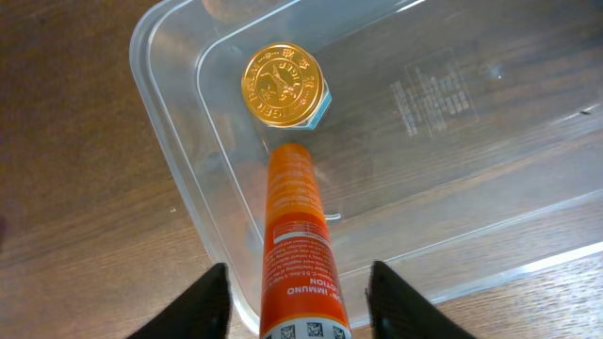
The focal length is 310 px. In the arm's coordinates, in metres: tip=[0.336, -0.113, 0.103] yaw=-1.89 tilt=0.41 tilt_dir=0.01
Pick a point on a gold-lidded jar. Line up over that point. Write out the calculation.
Gold-lidded jar: pixel (284, 84)
Going straight down, the gripper lands at: (299, 278)
Offset right in the image: about -0.016 m
Offset up in the image: about 0.071 m
Image right, in the arm's axes = (cos(yaw), sin(yaw)) = (cos(-1.89), sin(-1.89)) = (-0.314, -0.949)
Image up, in the arm's axes = (-sin(yaw), cos(yaw)) = (0.949, -0.314)
Move = offset right * image right + offset up * image up = -0.016 * (-0.314, -0.949) + 0.071 * (0.949, -0.314) = (0.072, -0.007) m
New position = tip + move = (0.336, -0.113) + (0.072, -0.007) = (0.408, -0.120) m
Distance to move = sqrt(0.072^2 + (-0.007)^2) = 0.072 m
Lined up before the move (within 0.02 m)? 0.072 >= 0.02, so no
